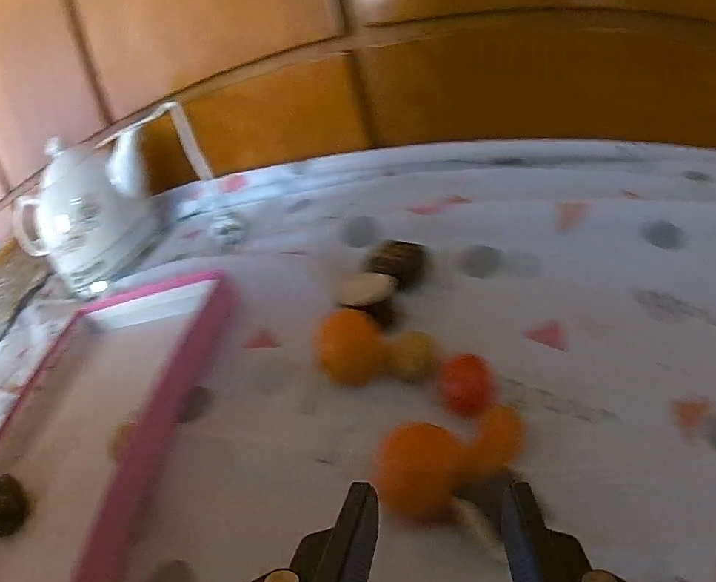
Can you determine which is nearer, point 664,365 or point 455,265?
point 664,365

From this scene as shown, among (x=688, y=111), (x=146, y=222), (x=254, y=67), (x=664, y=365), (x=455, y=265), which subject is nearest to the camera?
(x=664, y=365)

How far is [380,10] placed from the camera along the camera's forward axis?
403mm

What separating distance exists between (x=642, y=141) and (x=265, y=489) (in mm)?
459

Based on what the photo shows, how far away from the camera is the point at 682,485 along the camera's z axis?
0.472ft

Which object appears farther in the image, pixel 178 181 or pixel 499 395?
pixel 178 181

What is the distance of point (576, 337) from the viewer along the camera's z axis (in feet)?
0.769

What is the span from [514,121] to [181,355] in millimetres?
378

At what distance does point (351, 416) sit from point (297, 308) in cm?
11.2

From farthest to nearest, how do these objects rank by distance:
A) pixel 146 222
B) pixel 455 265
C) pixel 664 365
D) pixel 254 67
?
1. pixel 146 222
2. pixel 254 67
3. pixel 455 265
4. pixel 664 365

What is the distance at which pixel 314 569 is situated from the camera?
0.075 metres

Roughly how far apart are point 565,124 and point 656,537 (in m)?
0.402

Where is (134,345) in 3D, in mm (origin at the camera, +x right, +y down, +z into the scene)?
(-189, 38, 348)

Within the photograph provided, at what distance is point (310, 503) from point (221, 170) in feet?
1.594

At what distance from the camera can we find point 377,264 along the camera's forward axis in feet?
1.017

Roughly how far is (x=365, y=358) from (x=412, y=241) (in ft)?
0.455

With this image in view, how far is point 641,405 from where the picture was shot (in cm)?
18.5

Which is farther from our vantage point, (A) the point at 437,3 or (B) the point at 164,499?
(A) the point at 437,3

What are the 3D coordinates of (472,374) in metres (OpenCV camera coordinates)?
(0.053, 0.039, 0.204)

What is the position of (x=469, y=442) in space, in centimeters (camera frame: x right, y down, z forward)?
(5.1, 7.0, 19.8)

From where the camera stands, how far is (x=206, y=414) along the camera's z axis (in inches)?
10.19

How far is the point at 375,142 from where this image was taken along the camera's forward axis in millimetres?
496

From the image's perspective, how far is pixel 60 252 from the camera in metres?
0.463
